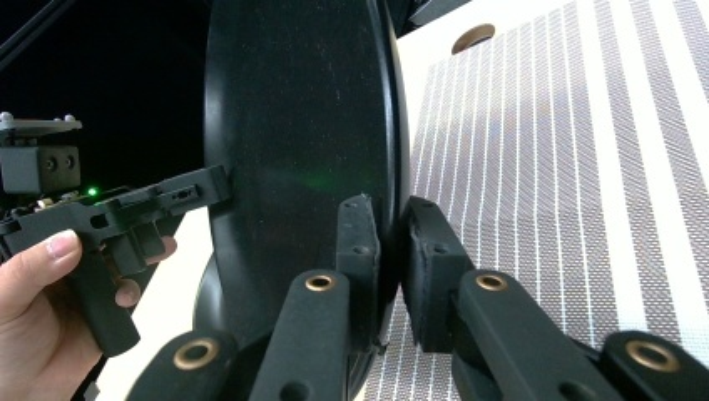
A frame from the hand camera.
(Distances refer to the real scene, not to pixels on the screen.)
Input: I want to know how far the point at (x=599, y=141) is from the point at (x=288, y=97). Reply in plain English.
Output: Around 8.1 inches, point to point.
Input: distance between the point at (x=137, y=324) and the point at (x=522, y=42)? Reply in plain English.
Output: They're about 25.0 inches apart.
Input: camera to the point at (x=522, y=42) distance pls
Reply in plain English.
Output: I'd estimate 13.5 inches.
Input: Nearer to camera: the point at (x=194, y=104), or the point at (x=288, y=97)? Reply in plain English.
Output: The point at (x=288, y=97) is the nearer one.
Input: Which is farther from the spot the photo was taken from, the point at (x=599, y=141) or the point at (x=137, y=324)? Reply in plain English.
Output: I'd go with the point at (x=137, y=324).
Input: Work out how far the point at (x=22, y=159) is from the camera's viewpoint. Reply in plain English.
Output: 8.5 inches, roughly.
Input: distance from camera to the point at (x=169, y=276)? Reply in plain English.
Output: The depth is 22.6 inches.
